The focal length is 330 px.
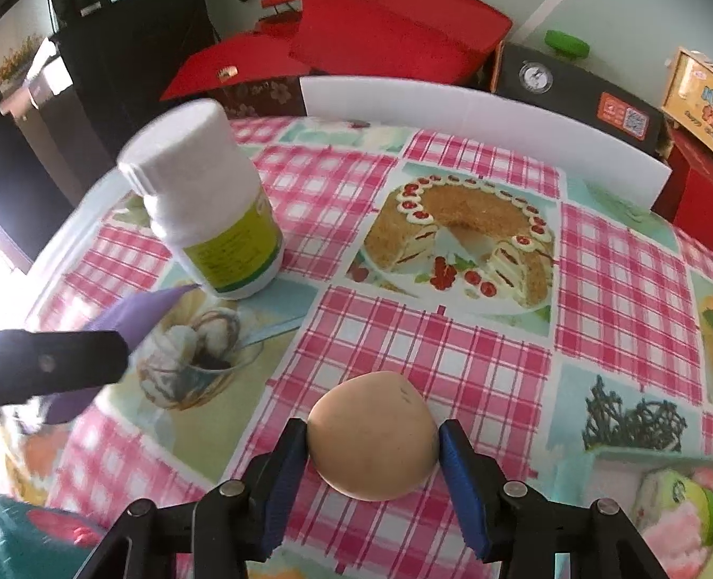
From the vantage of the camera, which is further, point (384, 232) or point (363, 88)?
point (363, 88)

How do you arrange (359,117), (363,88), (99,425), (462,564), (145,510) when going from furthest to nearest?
(359,117) → (363,88) → (99,425) → (462,564) → (145,510)

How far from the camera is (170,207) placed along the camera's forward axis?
0.119m

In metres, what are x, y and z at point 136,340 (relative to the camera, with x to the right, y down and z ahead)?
(-0.086, 0.016, 0.105)

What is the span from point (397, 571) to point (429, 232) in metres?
0.179

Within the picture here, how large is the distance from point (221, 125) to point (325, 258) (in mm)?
99

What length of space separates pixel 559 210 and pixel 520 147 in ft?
0.376

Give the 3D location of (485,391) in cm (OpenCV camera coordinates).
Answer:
(5.9, 4.5, 13.5)

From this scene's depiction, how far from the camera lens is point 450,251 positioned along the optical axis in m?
0.184

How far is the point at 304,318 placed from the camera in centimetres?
16.9

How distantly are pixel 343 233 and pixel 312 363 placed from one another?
0.085 m

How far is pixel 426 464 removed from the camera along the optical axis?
10.2 cm

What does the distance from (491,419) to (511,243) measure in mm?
110

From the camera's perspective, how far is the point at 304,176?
23.8 centimetres

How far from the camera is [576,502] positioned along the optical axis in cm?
9.4

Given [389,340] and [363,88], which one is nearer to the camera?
[389,340]

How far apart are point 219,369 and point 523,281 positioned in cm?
17.2

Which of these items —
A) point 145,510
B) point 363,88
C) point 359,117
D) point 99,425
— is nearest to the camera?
point 145,510

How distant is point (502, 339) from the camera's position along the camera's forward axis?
14.8 cm

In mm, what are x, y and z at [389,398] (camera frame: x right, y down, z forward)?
(12, 39, 112)

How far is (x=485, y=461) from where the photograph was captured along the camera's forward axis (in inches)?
3.19

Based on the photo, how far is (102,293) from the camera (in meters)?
0.198

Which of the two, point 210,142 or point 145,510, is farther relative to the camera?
point 210,142
